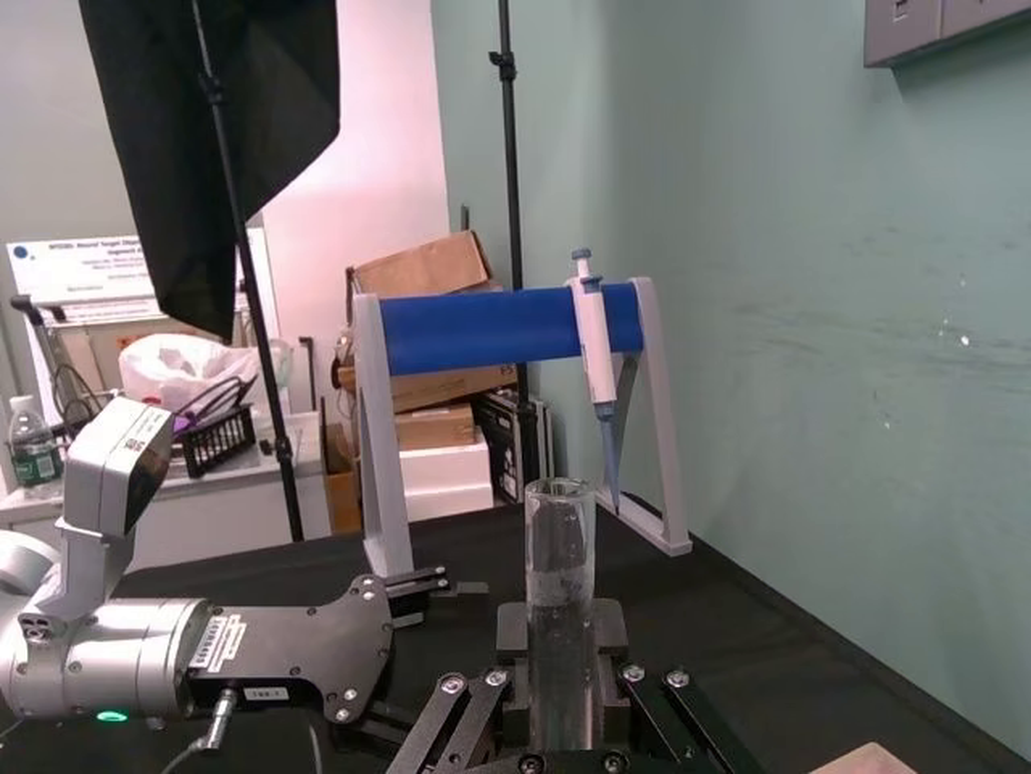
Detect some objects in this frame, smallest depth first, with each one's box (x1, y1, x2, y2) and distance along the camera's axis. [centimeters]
1. blue pipette stand: [353, 277, 691, 576]; 55.9 cm
2. black softbox: [81, 0, 340, 339]; 109.7 cm
3. plastic water bottle: [8, 395, 63, 498]; 109.7 cm
4. black plastic basket: [179, 405, 256, 479]; 118.0 cm
5. white plastic bag: [119, 334, 264, 411]; 129.6 cm
6. white box: [400, 427, 491, 497]; 172.9 cm
7. white box: [406, 482, 495, 522]; 172.9 cm
8. brown cardboard box: [338, 231, 516, 413]; 178.3 cm
9. brown cardboard box: [395, 403, 475, 450]; 178.8 cm
10. brown cardboard box: [324, 424, 362, 534]; 213.2 cm

